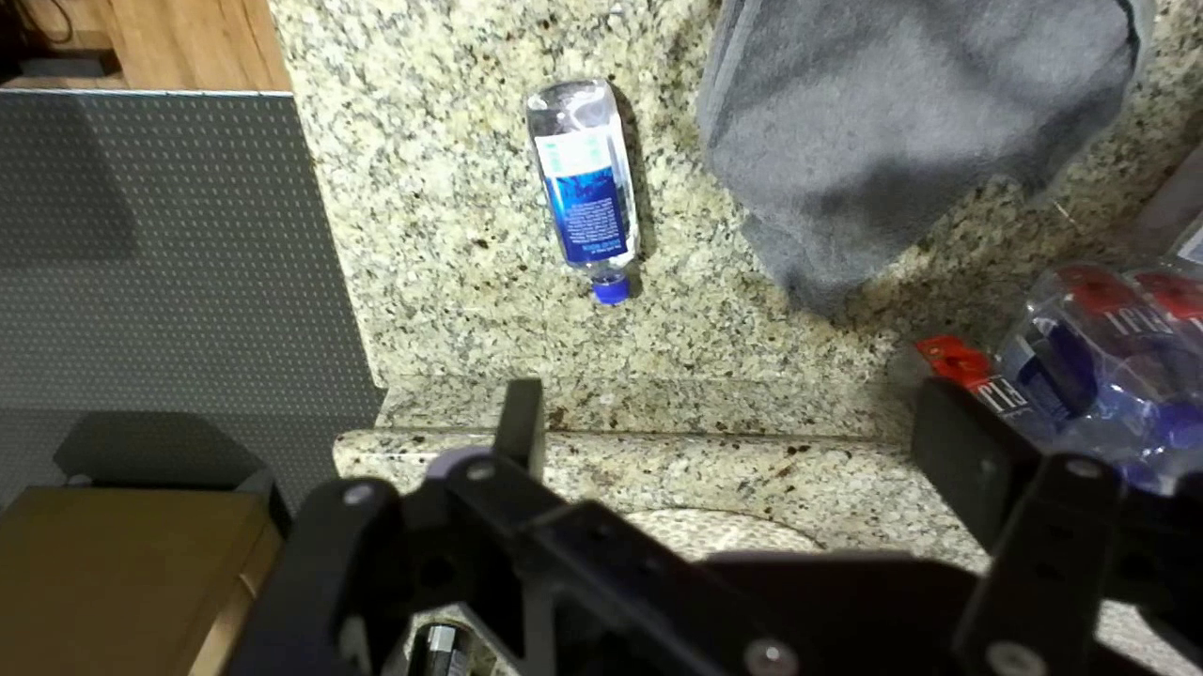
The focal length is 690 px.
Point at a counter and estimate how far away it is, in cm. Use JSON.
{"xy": [432, 189], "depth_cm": 56.8}
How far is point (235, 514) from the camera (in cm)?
200.0
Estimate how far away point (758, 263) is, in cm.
60.6
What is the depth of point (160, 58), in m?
1.345
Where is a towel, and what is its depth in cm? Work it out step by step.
Location: (898, 132)
Edges: (704, 156), (1074, 156)
Size in pixels = 1074 - 704 = 370 px
True size ≈ 25.6 cm
Depth = focal length · true size / size in pixels = 690 · 25.6 / 370 = 47.7 cm
